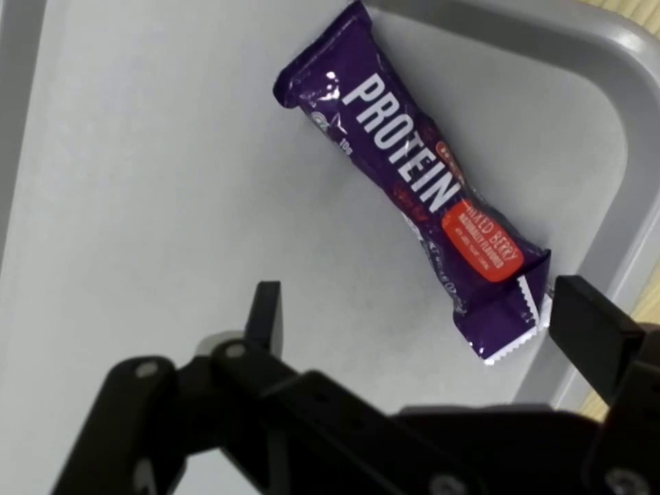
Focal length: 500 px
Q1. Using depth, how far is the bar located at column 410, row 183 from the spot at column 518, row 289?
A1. about 2.4 in

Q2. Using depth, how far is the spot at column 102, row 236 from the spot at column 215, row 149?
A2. about 3.0 in

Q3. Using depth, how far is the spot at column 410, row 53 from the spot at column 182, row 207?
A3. about 4.9 in

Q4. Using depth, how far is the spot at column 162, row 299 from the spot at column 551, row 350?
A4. about 7.3 in

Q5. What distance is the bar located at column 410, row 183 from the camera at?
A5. about 7.6 in

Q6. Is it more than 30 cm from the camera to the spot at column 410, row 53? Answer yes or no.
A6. no

